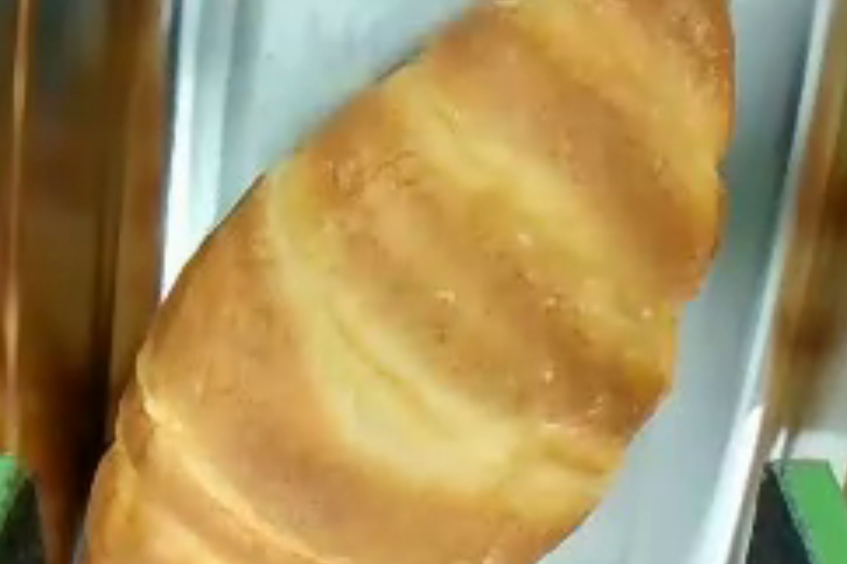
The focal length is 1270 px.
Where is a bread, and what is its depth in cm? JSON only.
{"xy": [425, 299], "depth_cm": 15.7}
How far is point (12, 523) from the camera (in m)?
0.115
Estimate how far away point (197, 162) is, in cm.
20.0
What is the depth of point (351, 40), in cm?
19.1
